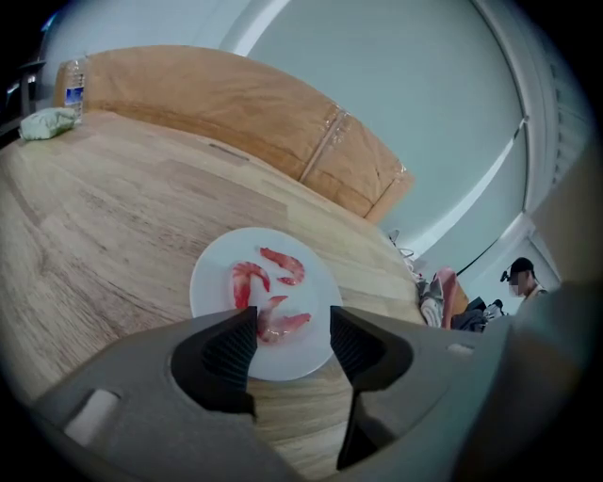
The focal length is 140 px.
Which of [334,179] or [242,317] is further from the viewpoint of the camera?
[334,179]

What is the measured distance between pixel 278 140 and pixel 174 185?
34.1 centimetres

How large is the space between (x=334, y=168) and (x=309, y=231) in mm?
319

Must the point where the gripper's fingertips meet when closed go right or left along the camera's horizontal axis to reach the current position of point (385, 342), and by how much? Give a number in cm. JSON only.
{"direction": "right", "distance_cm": 2.6}

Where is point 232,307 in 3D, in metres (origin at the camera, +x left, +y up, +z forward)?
(0.054, -0.053, 0.100)

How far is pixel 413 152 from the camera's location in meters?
0.603

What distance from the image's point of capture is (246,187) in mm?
245

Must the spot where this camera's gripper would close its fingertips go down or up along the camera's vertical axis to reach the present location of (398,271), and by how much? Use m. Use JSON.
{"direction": "down", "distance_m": 0.041}

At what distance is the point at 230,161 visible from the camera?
0.950 ft

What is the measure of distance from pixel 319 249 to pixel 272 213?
99 mm

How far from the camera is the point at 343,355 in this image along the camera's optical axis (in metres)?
0.076

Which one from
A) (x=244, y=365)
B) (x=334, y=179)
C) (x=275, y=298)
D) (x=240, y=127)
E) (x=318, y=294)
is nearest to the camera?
(x=244, y=365)

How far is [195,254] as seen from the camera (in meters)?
0.118

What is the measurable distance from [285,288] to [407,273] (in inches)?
18.76

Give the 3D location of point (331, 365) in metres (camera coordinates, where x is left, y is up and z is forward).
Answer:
(-0.030, -0.121, 0.109)

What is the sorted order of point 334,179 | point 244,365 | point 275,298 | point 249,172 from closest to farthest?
point 244,365 < point 275,298 < point 249,172 < point 334,179

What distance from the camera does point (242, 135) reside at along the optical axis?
358mm

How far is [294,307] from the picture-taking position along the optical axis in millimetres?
131

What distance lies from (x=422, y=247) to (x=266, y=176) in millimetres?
1454

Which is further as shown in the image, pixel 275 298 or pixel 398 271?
pixel 398 271

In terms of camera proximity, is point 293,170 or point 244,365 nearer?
point 244,365

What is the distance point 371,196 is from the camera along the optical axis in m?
0.527

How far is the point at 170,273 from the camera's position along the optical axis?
0.094 meters

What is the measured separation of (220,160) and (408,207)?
3.676ft

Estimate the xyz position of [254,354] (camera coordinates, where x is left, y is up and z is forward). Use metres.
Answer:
(0.036, -0.092, 0.093)

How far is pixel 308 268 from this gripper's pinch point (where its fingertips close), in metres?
0.067

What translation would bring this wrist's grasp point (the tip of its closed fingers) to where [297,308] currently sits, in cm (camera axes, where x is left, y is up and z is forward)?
(1.1, -1.4, 2.2)
